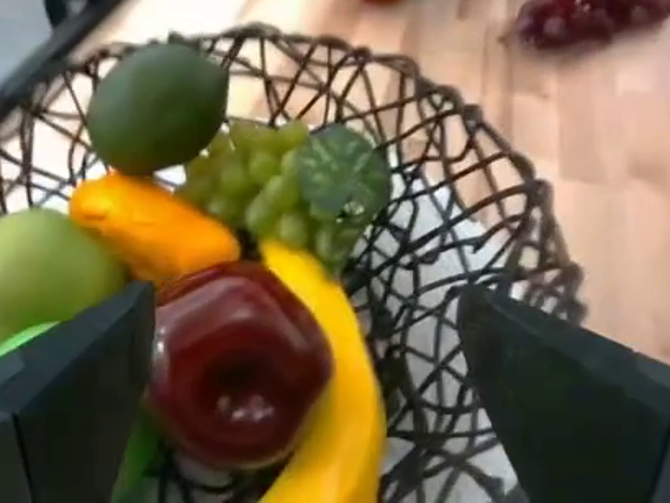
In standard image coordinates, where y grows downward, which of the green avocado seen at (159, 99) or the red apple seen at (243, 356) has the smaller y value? The green avocado.
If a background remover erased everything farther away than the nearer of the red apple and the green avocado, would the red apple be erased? No.
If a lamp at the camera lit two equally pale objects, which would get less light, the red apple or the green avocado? The green avocado.
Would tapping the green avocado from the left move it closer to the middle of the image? Yes.
